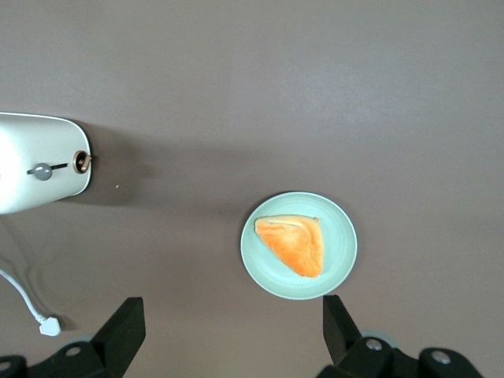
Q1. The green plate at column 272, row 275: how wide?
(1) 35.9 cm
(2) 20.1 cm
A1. 2

